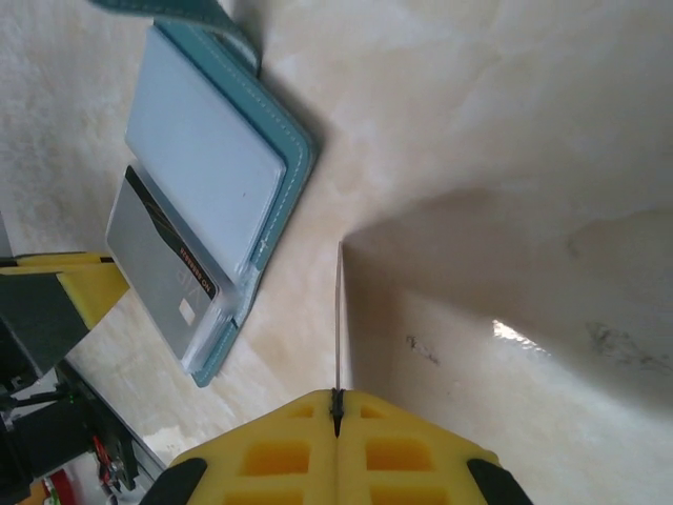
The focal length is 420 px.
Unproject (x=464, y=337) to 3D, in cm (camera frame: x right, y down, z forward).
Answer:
(3.5, 2.2, 11.4)

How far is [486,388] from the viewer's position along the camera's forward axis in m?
0.114

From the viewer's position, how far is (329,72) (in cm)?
12.1

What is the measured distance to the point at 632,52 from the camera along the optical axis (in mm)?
75

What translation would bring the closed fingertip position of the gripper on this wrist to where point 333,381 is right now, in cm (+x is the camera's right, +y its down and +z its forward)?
(-0.2, 1.2, 6.4)

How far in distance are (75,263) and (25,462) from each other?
261 millimetres

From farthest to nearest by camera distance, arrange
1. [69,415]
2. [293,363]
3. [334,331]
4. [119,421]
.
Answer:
[69,415] → [119,421] → [293,363] → [334,331]

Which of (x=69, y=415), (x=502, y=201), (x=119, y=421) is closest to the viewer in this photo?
(x=502, y=201)

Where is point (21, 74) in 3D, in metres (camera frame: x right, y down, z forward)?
(-0.248, -0.144, 0.322)

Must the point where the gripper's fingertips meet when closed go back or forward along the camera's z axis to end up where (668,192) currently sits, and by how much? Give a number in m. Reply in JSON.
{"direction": "back", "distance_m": 0.017}

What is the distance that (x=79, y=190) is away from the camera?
0.983 ft

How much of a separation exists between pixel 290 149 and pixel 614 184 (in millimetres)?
87

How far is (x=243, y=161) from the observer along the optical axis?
0.144 metres

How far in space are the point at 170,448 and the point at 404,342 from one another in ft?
0.857

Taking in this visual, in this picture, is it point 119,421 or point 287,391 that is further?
point 119,421

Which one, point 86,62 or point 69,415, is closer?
point 86,62

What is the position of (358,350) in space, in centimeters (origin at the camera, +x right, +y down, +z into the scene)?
(0.7, 3.3, 14.4)

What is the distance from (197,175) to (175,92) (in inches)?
1.32

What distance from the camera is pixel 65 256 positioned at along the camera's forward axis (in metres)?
0.259

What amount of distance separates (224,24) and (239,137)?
0.035 metres

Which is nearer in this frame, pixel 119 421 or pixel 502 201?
pixel 502 201

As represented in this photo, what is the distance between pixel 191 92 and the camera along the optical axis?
0.510 feet

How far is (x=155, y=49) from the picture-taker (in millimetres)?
165

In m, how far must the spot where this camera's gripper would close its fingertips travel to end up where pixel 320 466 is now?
0.033

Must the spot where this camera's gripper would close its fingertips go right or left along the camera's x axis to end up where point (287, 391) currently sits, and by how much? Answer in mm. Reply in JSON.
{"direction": "left", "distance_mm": 22}

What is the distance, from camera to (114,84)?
0.219m

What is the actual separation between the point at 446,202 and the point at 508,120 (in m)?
0.025
